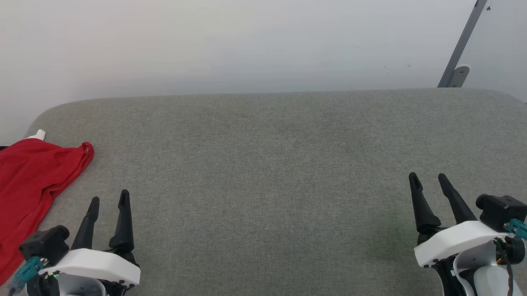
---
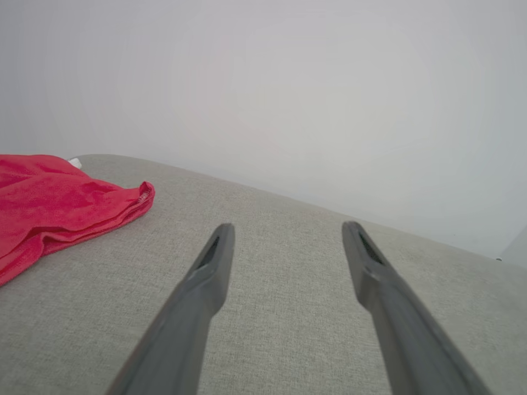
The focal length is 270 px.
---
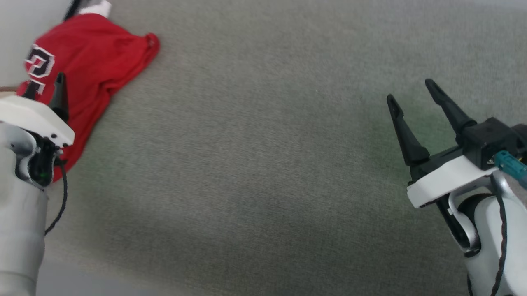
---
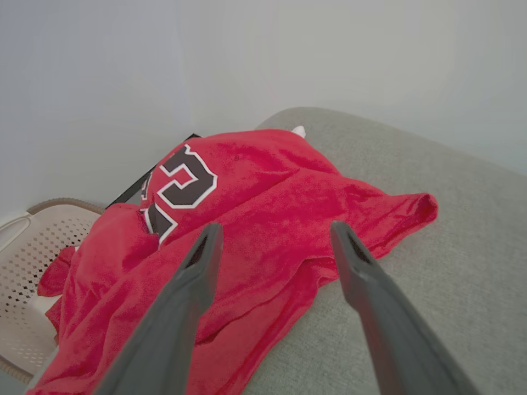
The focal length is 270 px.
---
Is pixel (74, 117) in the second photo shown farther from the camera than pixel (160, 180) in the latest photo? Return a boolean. true
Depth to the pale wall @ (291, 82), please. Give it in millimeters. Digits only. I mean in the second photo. 514
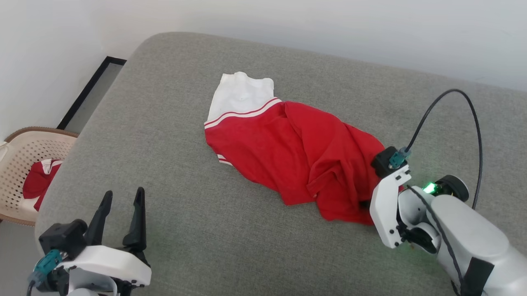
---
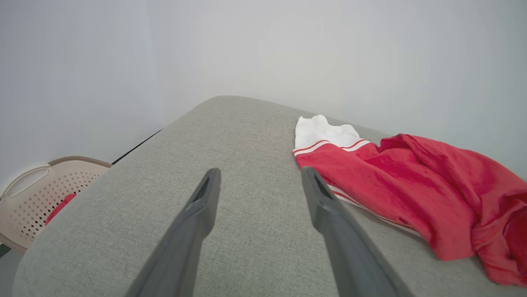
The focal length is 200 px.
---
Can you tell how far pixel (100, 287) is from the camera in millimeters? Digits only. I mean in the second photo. 251
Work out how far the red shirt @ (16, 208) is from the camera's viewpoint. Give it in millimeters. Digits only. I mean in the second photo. 274
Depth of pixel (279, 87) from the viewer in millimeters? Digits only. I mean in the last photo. 634
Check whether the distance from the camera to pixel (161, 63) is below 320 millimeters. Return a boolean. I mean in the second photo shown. false
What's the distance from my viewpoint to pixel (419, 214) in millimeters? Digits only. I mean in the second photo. 649
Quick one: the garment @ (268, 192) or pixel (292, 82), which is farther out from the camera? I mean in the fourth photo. pixel (292, 82)
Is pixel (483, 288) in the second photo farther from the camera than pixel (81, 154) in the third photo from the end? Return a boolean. false
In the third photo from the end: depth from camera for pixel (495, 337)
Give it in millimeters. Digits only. 179
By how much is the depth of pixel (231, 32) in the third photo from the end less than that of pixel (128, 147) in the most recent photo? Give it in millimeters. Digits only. 262
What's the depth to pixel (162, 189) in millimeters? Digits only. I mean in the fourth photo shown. 218
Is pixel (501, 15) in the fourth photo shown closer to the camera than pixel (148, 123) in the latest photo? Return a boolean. true
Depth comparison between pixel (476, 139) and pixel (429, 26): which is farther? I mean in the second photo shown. pixel (476, 139)
